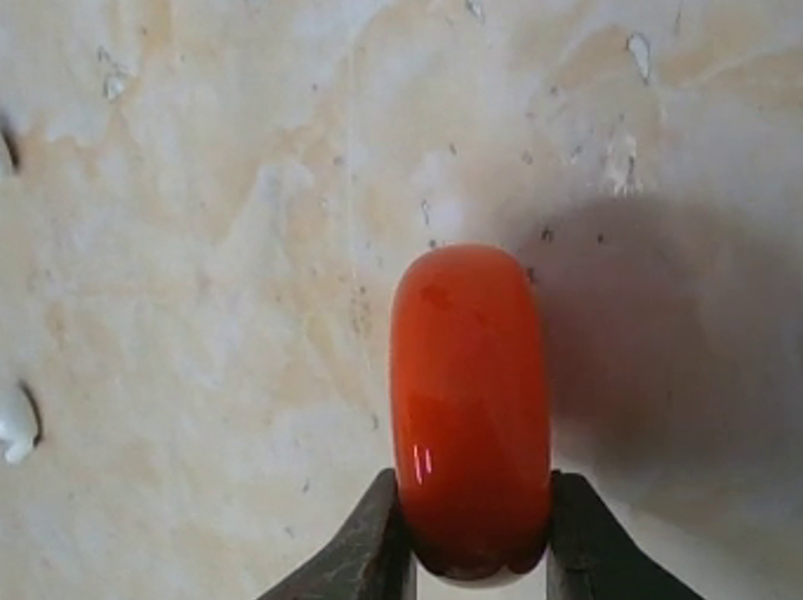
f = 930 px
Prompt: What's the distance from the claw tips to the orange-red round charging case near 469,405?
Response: ~36 millimeters

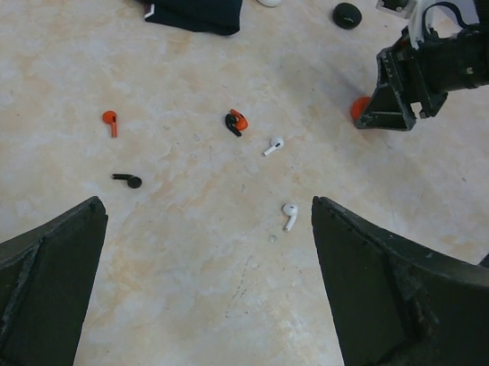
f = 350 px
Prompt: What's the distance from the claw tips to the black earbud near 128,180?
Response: ~237 millimeters

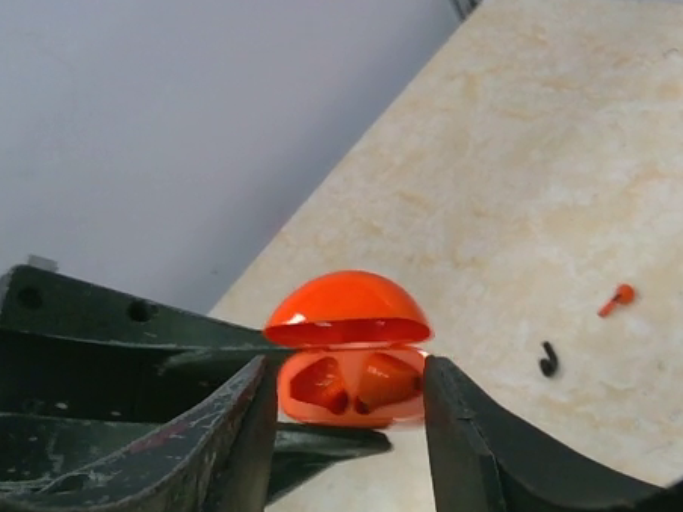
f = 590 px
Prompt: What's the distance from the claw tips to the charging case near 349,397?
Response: ~13 millimeters

